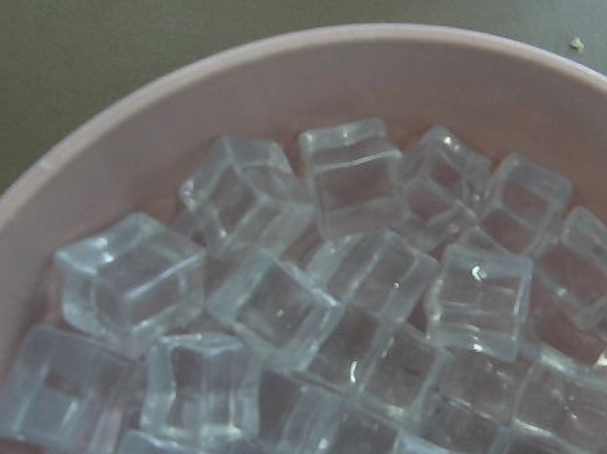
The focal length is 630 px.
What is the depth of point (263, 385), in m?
0.15
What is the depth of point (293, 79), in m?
0.13
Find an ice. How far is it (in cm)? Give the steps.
Position in the image: (477, 302)
Edges: (428, 289), (526, 311)
Size in the image = sqrt((526 - 428)**2 + (311 - 289)**2) = 100 px
Real size ~ 2.6 cm
Distance from the camera = focal length * real size / size in the image = 630 * 2.6 / 100 = 16.4 cm
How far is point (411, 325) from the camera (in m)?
0.17
